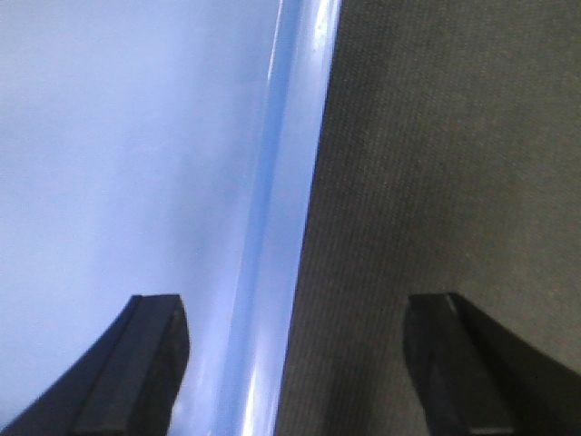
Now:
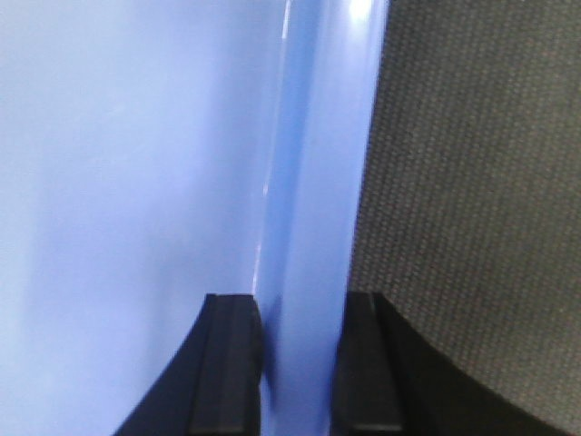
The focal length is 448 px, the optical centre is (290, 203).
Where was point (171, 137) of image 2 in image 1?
[208, 139]
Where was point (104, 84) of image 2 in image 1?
[165, 103]
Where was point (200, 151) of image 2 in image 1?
[227, 148]
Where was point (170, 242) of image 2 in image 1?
[205, 209]
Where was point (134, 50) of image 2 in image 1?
[186, 81]
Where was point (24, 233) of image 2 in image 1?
[105, 202]
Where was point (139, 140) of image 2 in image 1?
[187, 140]
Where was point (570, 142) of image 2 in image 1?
[472, 146]
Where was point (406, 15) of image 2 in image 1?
[364, 63]
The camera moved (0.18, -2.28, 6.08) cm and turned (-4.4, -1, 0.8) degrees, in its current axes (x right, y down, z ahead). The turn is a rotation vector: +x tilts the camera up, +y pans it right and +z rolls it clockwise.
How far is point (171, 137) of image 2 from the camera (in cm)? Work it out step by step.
Same point in image 1: (208, 139)
Lens distortion: small
Corrected for the turn = (208, 139) rotated by (4.4, 1, -0.8) degrees = (214, 105)
Disparity in x = 214 - 171 = 43 px
Pixels from centre = 214 - 290 = -76 px
Depth = (focal length · move right - pixels from centre · move ahead) / disparity = (448 · 0.18 - (-76) · 6.08) / 43 = (80.64 - (-462.08)) / 43 = 542.72 / 43 = 12.6 cm
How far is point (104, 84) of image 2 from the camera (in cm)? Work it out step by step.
Same point in image 1: (165, 103)
Lens distortion: small
Corrected for the turn = (165, 103) rotated by (4.4, 1, -0.8) degrees = (169, 69)
Disparity in x = 169 - 104 = 65 px
Pixels from centre = 169 - 290 = -121 px
Depth = (focal length · move right - pixels from centre · move ahead) / disparity = (448 · 0.18 - (-121) · 6.08) / 65 = (80.64 - (-735.68)) / 65 = 816.32 / 65 = 12.6 cm
